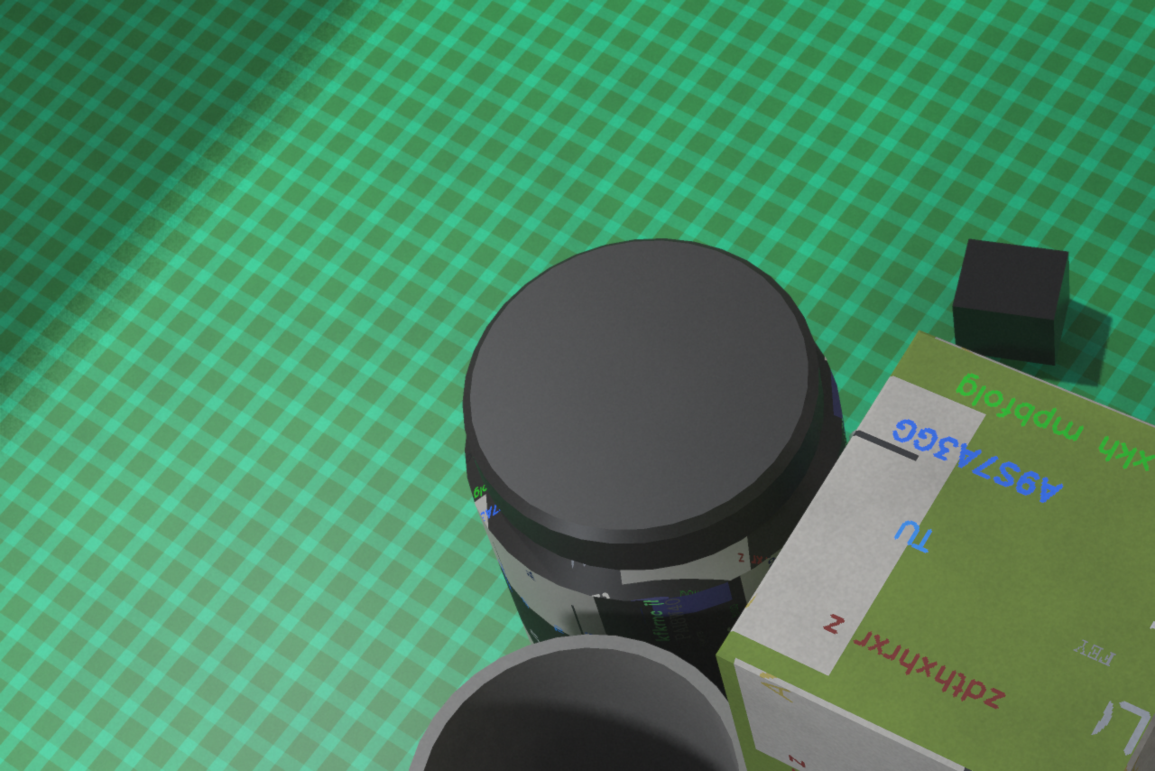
The image puts the jar located at x=646, y=441 at a depth of 20.7 in.
Taking depth into account, the spot at x=242, y=143 and the block located at x=1011, y=301 are 9.2 in apart.
Measured from the camera, the block located at x=1011, y=301 is 26.1 in away.
distance from the jar located at x=646, y=441 to the spot at x=30, y=273 is roughly 11.1 in
As the crow flies, the spot at x=1138, y=726 to the spot at x=191, y=543 is 12.8 in.
Relative to the camera, the spot at x=346, y=351 sits at a depth of 28.1 in.
The image puts the spot at x=242, y=143 at a depth of 29.9 in.
The depth of the spot at x=594, y=555 is 20.6 in.
